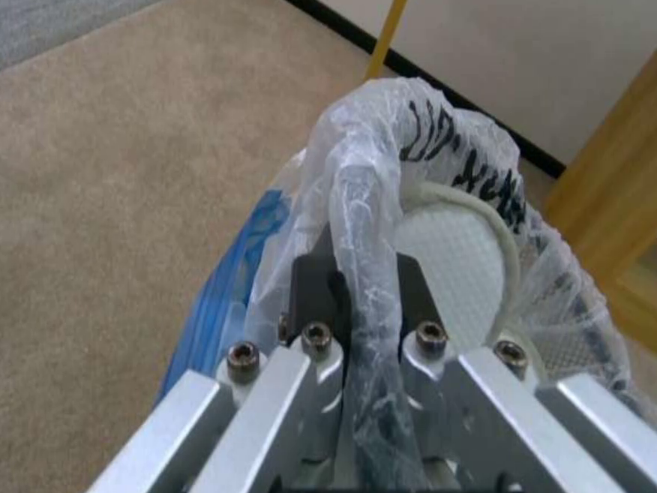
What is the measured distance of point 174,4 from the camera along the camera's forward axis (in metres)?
0.93

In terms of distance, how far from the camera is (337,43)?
4.075 ft

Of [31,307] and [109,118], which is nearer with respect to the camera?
[31,307]

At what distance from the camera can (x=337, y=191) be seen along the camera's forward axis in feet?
0.34

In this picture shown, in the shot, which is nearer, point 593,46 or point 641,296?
point 641,296

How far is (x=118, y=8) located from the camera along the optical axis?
805 millimetres

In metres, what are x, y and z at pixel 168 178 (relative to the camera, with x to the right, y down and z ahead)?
(-0.259, -0.082, 0.573)

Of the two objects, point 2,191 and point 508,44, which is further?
point 508,44

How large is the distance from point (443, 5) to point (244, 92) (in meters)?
0.78

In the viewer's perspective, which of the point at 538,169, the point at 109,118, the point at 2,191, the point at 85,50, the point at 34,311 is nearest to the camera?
the point at 34,311

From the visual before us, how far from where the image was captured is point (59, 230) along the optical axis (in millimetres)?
446

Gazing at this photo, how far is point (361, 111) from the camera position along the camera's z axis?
0.13 m

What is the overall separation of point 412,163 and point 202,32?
905mm

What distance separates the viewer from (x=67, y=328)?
0.39 meters

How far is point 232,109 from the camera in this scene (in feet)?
2.48

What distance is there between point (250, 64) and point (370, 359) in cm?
91.2

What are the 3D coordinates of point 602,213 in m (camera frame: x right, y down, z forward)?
(0.707, -0.064, 0.951)

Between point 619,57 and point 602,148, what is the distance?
0.35 m

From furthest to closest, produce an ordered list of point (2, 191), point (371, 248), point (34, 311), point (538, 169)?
point (538, 169), point (2, 191), point (34, 311), point (371, 248)

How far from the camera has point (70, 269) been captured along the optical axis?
0.42 meters

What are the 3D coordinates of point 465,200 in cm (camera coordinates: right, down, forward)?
(5.9, -1.5, 15.8)

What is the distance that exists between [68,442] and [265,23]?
1.00m

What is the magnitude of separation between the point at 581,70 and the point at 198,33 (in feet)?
4.00
